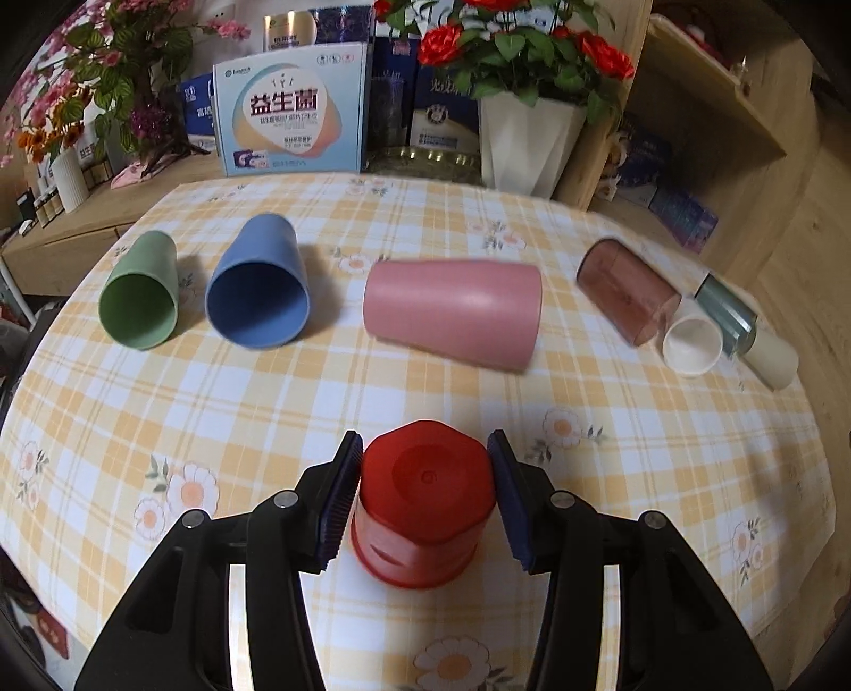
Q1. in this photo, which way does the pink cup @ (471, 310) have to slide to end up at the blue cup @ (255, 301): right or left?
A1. Left.

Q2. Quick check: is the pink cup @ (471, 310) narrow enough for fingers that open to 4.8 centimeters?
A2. Nope.

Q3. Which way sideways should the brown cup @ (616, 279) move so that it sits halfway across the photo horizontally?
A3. Left.

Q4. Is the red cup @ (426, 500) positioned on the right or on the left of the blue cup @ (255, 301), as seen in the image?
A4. Right.

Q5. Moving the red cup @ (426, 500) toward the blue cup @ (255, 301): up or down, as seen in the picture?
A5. Up.

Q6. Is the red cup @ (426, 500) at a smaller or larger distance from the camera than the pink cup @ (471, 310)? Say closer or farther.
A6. Closer.

